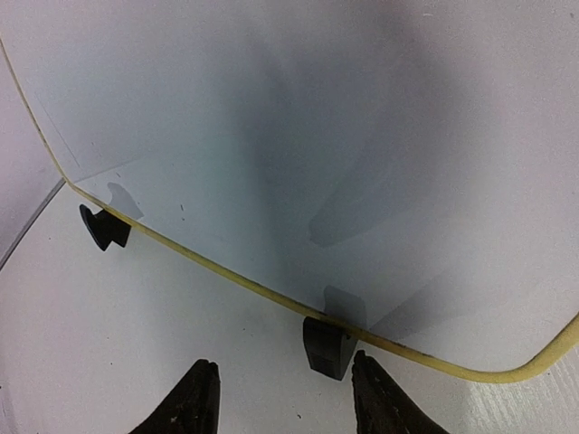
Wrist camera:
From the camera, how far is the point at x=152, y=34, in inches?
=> 2.4 in
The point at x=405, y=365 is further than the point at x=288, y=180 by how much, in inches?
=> 1.5 in
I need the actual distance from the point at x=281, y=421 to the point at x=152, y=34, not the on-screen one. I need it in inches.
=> 5.9 in
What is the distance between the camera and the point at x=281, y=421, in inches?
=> 4.7 in
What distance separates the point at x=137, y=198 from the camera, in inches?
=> 5.2 in
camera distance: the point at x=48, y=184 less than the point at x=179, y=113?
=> no
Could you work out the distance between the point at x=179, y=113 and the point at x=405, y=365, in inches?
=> 4.7 in
